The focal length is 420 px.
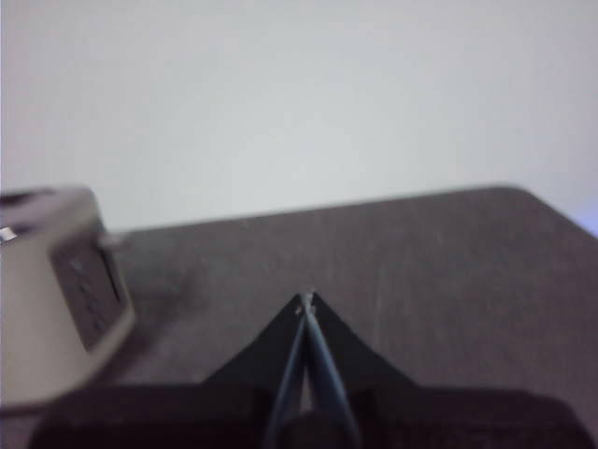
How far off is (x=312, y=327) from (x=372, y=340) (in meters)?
0.32

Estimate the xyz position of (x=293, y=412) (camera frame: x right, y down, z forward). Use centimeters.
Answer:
(-0.3, 4.7, 10.5)

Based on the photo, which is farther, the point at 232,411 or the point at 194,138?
the point at 194,138

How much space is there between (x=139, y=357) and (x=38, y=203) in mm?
183

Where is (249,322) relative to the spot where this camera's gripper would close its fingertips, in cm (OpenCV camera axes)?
(-6.5, 8.3, 35.4)

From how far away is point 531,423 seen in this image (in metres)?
0.05

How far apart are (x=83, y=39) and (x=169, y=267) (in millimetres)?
404

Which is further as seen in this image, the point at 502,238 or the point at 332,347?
the point at 502,238

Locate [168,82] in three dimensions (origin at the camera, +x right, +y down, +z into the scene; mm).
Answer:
(-234, -239, 720)

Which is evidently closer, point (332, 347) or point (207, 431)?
point (207, 431)

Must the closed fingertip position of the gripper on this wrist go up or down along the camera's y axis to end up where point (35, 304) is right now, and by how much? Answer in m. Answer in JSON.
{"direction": "down", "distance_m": 0.036}

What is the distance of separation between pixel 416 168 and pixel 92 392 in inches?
29.59

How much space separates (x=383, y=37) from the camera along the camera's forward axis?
0.68 metres

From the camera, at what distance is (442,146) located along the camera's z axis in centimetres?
74.5

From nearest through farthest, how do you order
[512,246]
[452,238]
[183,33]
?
[512,246]
[452,238]
[183,33]

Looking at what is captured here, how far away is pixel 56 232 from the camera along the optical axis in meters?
0.36

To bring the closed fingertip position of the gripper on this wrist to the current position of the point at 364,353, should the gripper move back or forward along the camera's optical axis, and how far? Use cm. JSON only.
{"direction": "back", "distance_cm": 3.1}

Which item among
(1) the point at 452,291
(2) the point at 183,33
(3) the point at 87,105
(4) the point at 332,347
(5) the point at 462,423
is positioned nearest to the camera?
(5) the point at 462,423

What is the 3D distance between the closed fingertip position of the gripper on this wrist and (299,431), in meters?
0.04

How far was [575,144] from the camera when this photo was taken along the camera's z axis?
73.2 centimetres

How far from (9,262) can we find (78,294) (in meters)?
0.07

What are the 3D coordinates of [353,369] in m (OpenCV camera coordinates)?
(0.010, 0.030, 0.086)

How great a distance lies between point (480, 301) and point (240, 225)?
1.492 feet

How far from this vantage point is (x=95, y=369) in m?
0.39

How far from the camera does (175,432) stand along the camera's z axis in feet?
0.17

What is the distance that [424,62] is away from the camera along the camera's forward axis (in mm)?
694

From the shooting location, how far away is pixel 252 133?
29.50 inches
